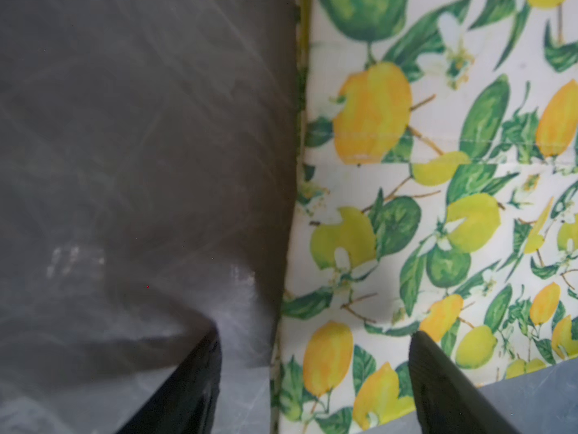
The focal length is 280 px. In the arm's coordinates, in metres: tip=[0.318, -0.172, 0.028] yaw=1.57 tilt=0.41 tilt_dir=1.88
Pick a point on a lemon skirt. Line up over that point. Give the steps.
Lemon skirt: pixel (509, 178)
Where the gripper would land: (315, 350)
Offset right in the picture ≈ 0.077 m
Offset up in the picture ≈ 0.049 m
Picture right, in the arm's axes = (cos(yaw), sin(yaw)) = (cos(1.57), sin(1.57)) = (0.001, 1.000)
Picture up, in the arm's axes = (-sin(yaw), cos(yaw)) = (-1.000, 0.001)
Move = offset right * picture right + offset up * picture up = 0.077 * (0.001, 1.000) + 0.049 * (-1.000, 0.001) = (-0.049, 0.077) m
Goal = tip + move = (0.318, -0.172) + (-0.049, 0.077) = (0.269, -0.095) m
Length of the move = sqrt((-0.049)^2 + 0.077^2) = 0.091 m
Lined up before moving (within 0.02 m)? 0.091 >= 0.02, so no
